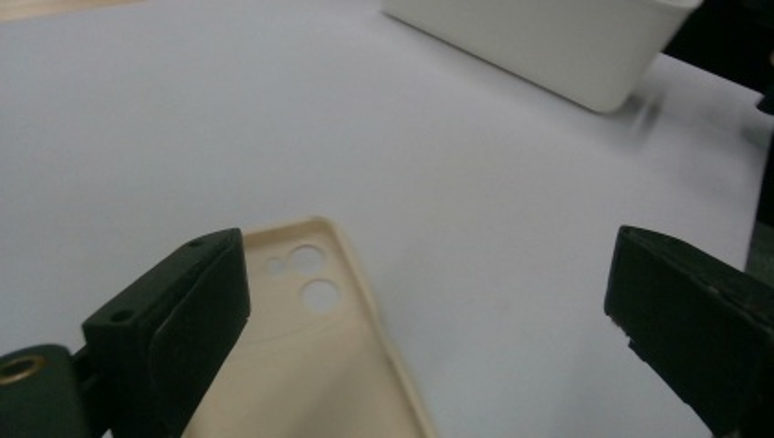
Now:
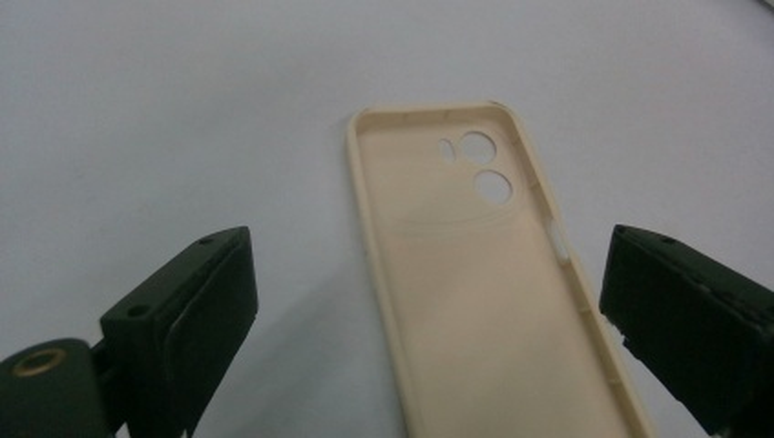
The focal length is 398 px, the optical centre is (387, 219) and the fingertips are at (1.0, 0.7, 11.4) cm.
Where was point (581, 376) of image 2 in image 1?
out of view
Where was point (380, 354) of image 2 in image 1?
out of view
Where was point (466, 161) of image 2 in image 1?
[294, 275]
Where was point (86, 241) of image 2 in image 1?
out of view
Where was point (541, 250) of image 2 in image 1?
[368, 348]
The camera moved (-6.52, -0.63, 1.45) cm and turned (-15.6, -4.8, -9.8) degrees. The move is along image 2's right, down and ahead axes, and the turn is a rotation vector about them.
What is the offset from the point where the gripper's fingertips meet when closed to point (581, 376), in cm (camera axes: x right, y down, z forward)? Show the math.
Match in image 1: out of view, so can't triangulate
Depth by eye ~ 15.2 cm
Right of the camera = (x - centre x) * depth / focal length = (581 - 387) * 15.2 / 398 = 7.4 cm
Down from the camera = (y - centre y) * depth / focal length = (376 - 219) * 15.2 / 398 = 6.0 cm
From the fingertips = (right, down, depth) - fingertips = (7.4, 6.0, 15.2) - (1.0, 0.7, 11.4) = (6.4, 5.3, 3.8) cm
Is that point where the fingertips would close? no
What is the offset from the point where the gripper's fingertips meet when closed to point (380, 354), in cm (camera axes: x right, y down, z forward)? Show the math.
Match in image 1: out of view, so can't triangulate
Depth by eye ~ 14.2 cm
Right of the camera = (x - centre x) * depth / focal length = (380 - 387) * 14.2 / 398 = -0.2 cm
Down from the camera = (y - centre y) * depth / focal length = (354 - 219) * 14.2 / 398 = 4.8 cm
From the fingertips = (right, down, depth) - fingertips = (-0.2, 4.8, 14.2) - (1.0, 0.7, 11.4) = (-1.2, 4.1, 2.8) cm
Is that point where the fingertips would close? no
